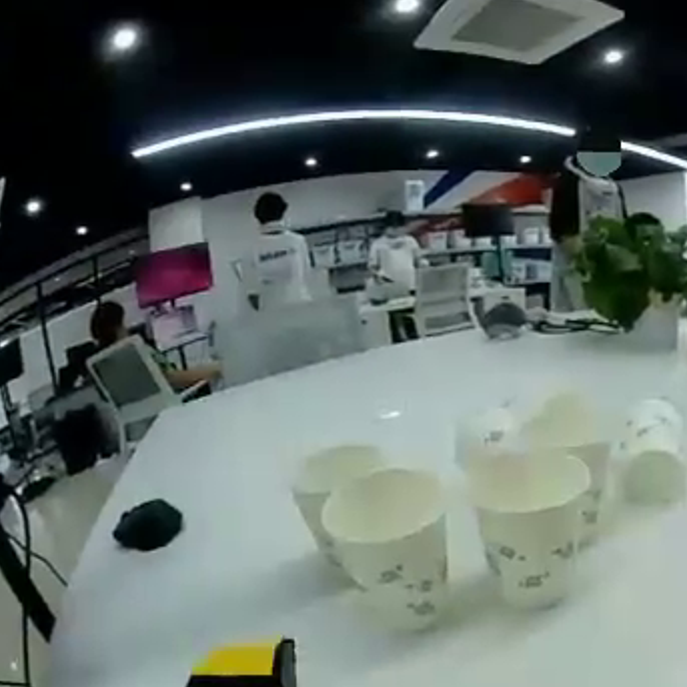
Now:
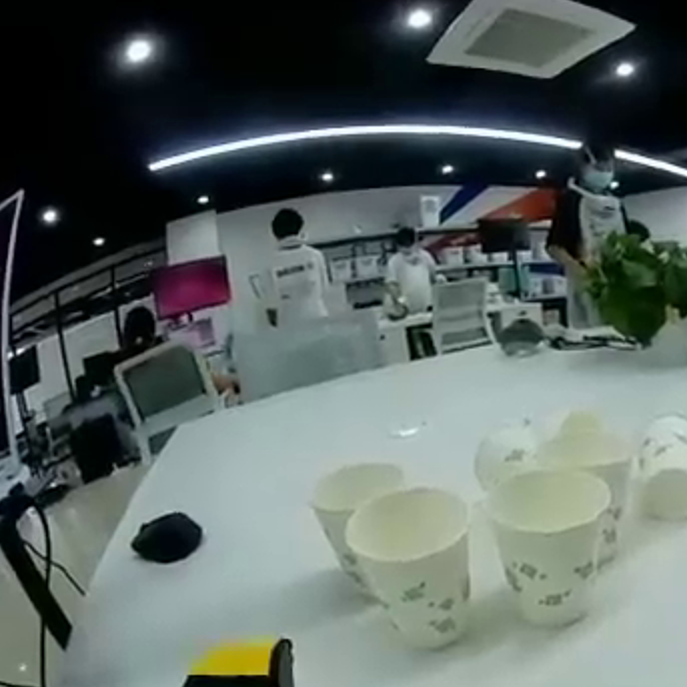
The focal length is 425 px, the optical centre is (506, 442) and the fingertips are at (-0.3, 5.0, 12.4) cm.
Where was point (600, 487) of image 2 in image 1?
[580, 468]
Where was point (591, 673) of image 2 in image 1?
[573, 656]
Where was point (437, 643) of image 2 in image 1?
[417, 626]
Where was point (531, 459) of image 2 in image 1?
[511, 441]
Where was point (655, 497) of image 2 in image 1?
[636, 479]
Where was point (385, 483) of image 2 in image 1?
[363, 465]
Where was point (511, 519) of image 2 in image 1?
[491, 501]
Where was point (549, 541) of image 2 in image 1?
[529, 522]
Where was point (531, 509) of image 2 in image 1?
[511, 491]
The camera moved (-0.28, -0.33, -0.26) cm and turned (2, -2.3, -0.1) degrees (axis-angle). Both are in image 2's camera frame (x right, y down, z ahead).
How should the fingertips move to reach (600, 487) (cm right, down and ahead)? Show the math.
Same point in image 1: (580, 468)
Lens distortion: small
Without the rotation = (580, 468) rotated by (-2, 2.3, 0.1) degrees = (598, 483)
Disparity in y = 483 − 487 = -4 px, too small to triangulate
Depth ≈ 25.5 cm
Right of the camera = (x − centre x) × depth ÷ focal length = (600 − 506) × 25.5 ÷ 425 = 5.6 cm
Down from the camera = (y − centre y) × depth ÷ focal length = (487 − 442) × 25.5 ÷ 425 = 2.7 cm
Offset = (right, down, depth) − fingertips = (5.6, 2.7, 25.5) − (-0.3, 5.0, 12.4) = (5.9, -2.3, 13.1) cm
Is that point where the fingertips would close? no
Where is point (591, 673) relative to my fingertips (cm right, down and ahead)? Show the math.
Same point in image 1: (573, 656)
Lens distortion: too large to triangulate
Depth ≈ 21.6 cm
Right of the camera ≈ 4.9 cm
Down from the camera ≈ 13.4 cm
Offset = (right, down, depth) − fingertips = (4.9, 13.4, 21.6) − (-0.3, 5.0, 12.4) = (5.2, 8.4, 9.2) cm
Is that point where the fingertips would close? no
